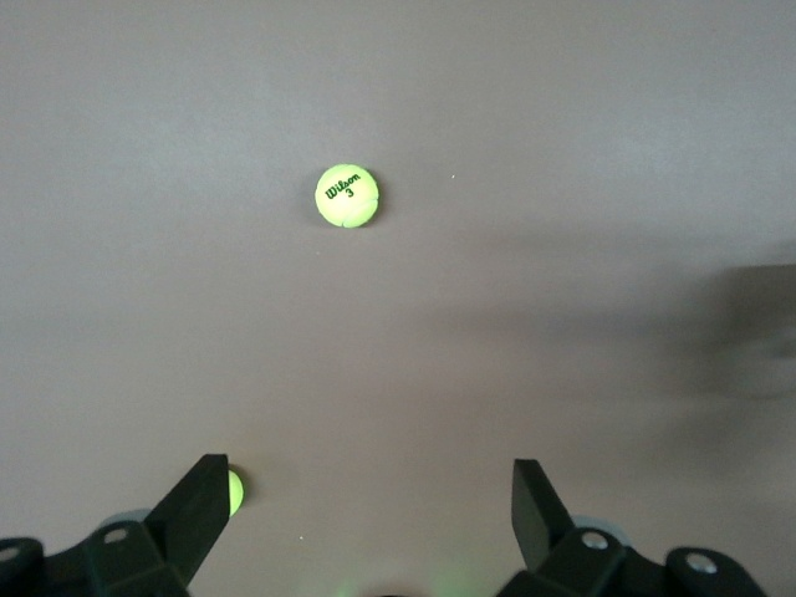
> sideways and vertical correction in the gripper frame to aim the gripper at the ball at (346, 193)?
Go 4.9 cm to the left and 14.8 cm up.
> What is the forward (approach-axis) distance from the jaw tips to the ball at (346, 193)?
Around 35.6 cm to go.
